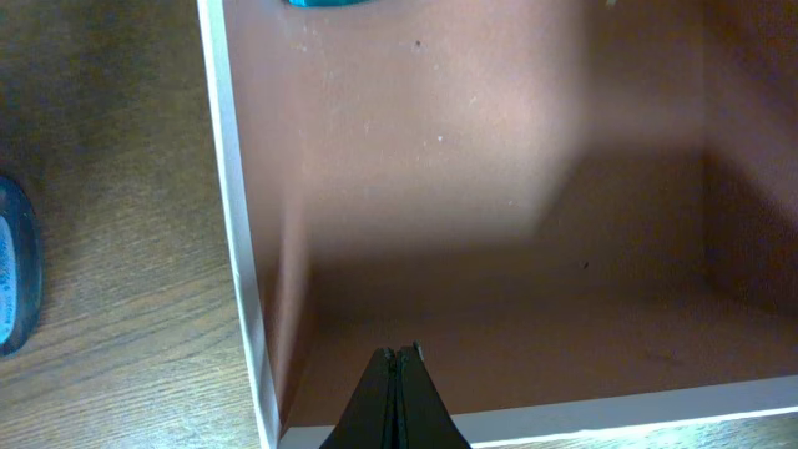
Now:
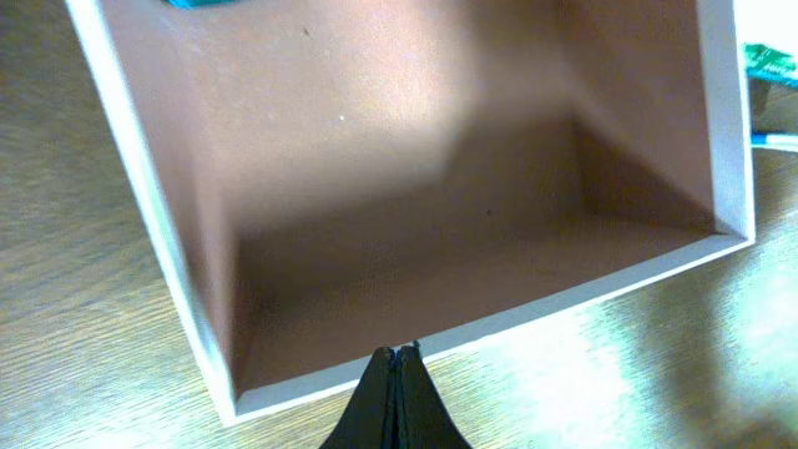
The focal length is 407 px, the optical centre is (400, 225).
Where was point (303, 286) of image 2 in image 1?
hidden
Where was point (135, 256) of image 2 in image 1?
[234, 314]
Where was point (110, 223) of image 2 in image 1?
[215, 281]
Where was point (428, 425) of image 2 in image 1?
on the gripper
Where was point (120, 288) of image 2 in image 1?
[218, 344]
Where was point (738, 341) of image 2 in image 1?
out of view
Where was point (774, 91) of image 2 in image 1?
out of view
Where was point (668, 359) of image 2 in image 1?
out of view
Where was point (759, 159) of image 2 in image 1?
out of view
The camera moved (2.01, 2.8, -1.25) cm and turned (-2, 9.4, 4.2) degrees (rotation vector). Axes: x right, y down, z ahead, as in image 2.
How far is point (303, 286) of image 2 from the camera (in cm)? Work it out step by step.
Same point in image 1: hidden, so can't triangulate
Estimated depth ≈ 20.7 cm
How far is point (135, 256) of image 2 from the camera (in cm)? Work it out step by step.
Same point in image 1: (234, 314)
Lens distortion: small
With the camera's turn undone = (234, 314) rotated by (2, -9.4, -4.2) degrees = (159, 321)
Shift in y = 321 − 256 = 65 px
Pixels from centre = 321 − 225 = 96 px
Depth = (focal length × move down − pixels from centre × move ahead) ÷ shift = (407 × 2.8 − 96 × (-1.25)) ÷ 65 = (1139.6 − (-120)) ÷ 65 = 1259.6 ÷ 65 = 19.4 cm
